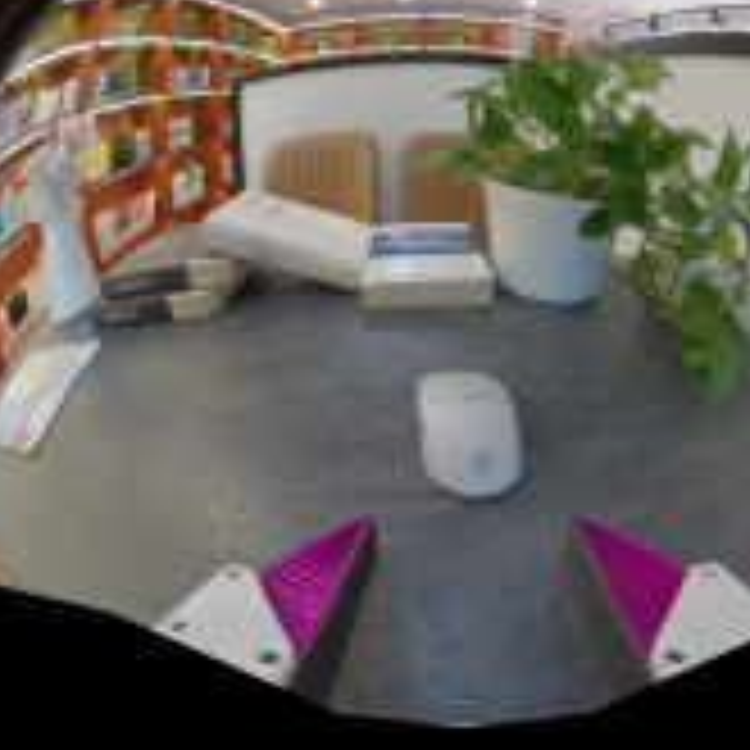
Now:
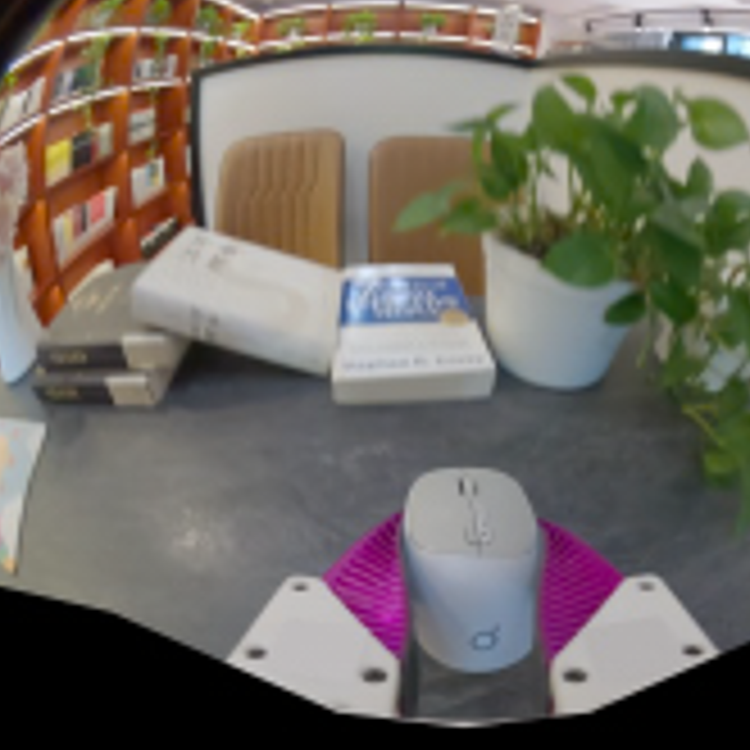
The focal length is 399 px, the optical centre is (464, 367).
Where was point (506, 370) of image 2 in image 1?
[507, 289]
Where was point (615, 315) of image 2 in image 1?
[586, 229]
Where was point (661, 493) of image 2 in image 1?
[639, 376]
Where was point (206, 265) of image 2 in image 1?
[263, 212]
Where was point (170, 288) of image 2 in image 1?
[234, 222]
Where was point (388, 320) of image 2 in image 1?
[409, 252]
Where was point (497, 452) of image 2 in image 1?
[492, 338]
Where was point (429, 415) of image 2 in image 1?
[439, 315]
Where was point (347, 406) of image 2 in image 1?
[373, 310]
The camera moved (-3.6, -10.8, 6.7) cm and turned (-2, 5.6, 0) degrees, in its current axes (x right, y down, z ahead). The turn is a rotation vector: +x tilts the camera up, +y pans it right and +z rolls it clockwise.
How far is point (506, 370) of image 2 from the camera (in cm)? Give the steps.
Match in image 1: (507, 289)
Lens distortion: small
With the camera's turn undone = (507, 289) rotated by (2, -5.6, 0) degrees = (468, 275)
Disparity in y = 275 − 370 = -95 px
Pixels from centre = 275 − 367 = -92 px
Depth = (focal length × move down − pixels from centre × move ahead) / disparity = (399 × (-10.8) − (-92) × 6.7) / (-95) = (-4309.2 − (-616.4)) / (-95) = -3692.8 / (-95) = 38.9 cm
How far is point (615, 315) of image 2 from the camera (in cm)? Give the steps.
Match in image 1: (586, 229)
Lens distortion: too large to triangulate
Estimated depth ≈ 30.6 cm
